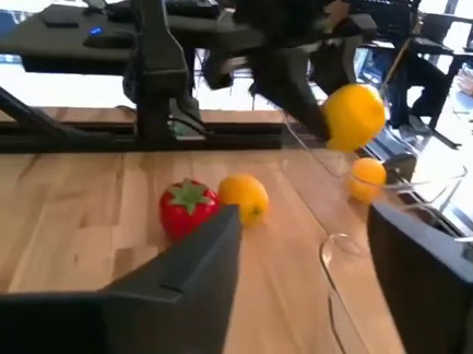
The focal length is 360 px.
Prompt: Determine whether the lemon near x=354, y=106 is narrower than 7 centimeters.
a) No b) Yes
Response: b)

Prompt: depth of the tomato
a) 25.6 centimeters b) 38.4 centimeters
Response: b)

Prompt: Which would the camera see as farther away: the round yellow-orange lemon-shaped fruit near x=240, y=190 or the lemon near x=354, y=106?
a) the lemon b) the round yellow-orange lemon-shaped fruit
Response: b)

